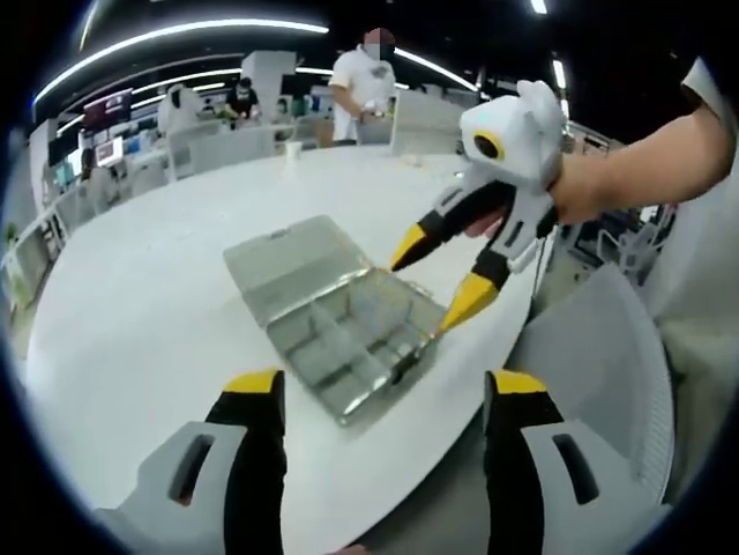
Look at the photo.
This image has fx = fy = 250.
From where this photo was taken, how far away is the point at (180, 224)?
It's roughly 44.4 centimeters from the lens.
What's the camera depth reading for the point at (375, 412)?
It's about 20.6 centimeters away.
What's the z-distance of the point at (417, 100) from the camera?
Maybe 106.1 centimeters.
